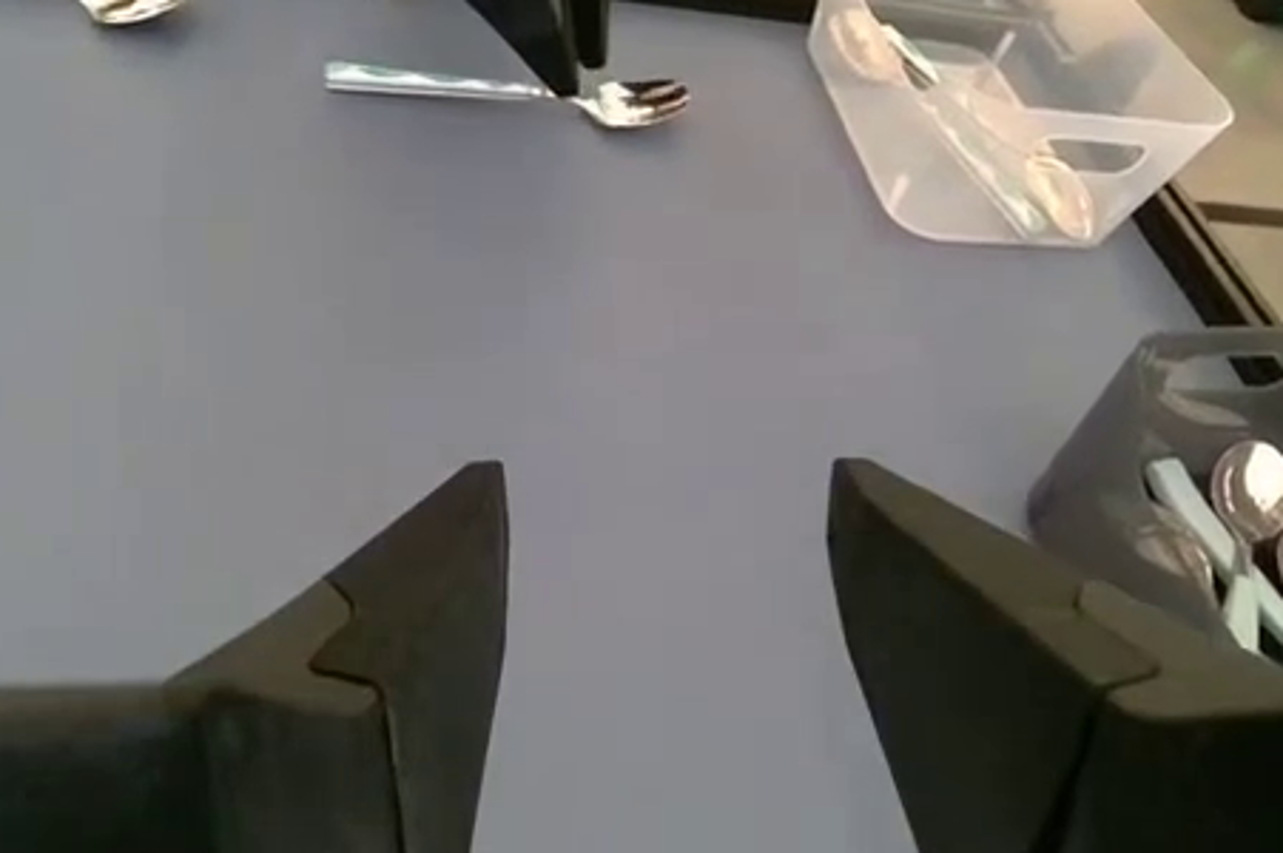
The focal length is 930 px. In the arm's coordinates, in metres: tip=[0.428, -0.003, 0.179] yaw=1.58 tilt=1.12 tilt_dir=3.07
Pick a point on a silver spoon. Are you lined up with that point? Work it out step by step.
Silver spoon: at (632, 106)
Going straight down, the gripper lands: below the image
Offset right in the image ≈ 0.045 m
Offset up in the image ≈ 0.348 m
Image right, in the arm's axes = (cos(yaw), sin(yaw)) = (cos(1.58), sin(1.58)) = (-0.009, 1.000)
Image up, in the arm's axes = (-sin(yaw), cos(yaw)) = (-1.000, -0.009)
Move = offset right × image right + offset up × image up = 0.045 × (-0.009, 1.000) + 0.348 × (-1.000, -0.009) = (-0.348, 0.042) m
New position = tip + move = (0.428, -0.003) + (-0.348, 0.042) = (0.080, 0.039) m
Distance to move = √((-0.348)² + 0.042²) = 0.351 m
Lined up (within 0.02 m)? 0.351 ≥ 0.02, so no
